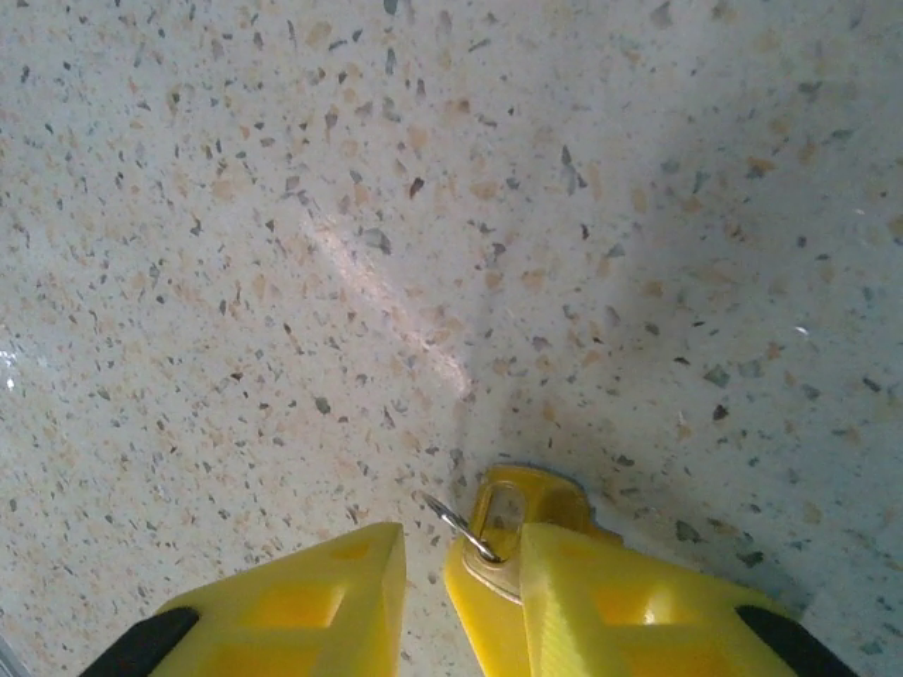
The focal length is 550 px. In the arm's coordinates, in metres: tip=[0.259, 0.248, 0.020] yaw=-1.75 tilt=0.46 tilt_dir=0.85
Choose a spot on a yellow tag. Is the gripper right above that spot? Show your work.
Yellow tag: at (515, 505)
Where the gripper would land: (481, 521)
Error right in the image ≈ 0.006 m
Error up in the image ≈ 0.005 m
Image right, in the arm's axes = (cos(yaw), sin(yaw)) = (cos(-1.75), sin(-1.75)) = (-0.178, -0.984)
Image up, in the arm's axes = (-sin(yaw), cos(yaw)) = (0.984, -0.178)
Move = error right × image right + error up × image up = 0.006 × (-0.178, -0.984) + 0.005 × (0.984, -0.178) = (0.004, -0.007) m
New position = tip + move = (0.259, 0.248) + (0.004, -0.007) = (0.263, 0.241) m
Distance to move = √(0.004² + (-0.007)²) = 0.008 m
Lined up (within 0.02 m)? 0.008 < 0.02, so yes
